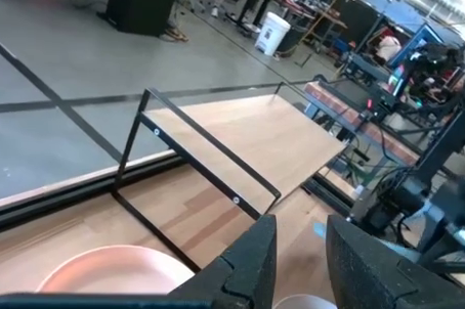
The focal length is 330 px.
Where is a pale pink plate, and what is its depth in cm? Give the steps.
Location: (117, 268)
Opposite edges: (55, 269), (188, 269)
Size in the image = 188 - 55 = 133 px
Physical size: about 14.4 cm
Distance from the camera = focal length * physical size / size in the image = 330 * 14.4 / 133 = 35.7 cm
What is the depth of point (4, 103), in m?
1.781
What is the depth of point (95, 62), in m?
2.660
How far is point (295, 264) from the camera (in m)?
0.562
